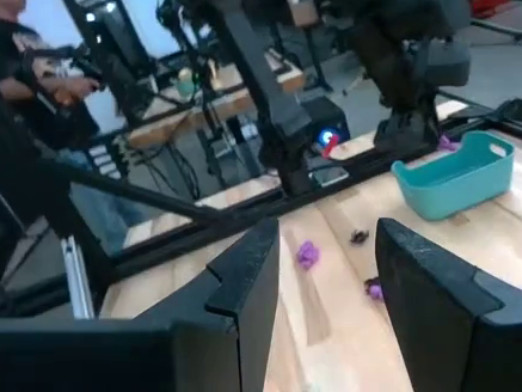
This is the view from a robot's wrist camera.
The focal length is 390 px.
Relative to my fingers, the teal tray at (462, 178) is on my right.
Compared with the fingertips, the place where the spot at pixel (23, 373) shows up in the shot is lower.
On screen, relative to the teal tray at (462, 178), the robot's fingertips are lower.
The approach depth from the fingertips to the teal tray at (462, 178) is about 36.6 centimeters.
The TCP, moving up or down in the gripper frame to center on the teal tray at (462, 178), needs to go 12.3 centimeters down.
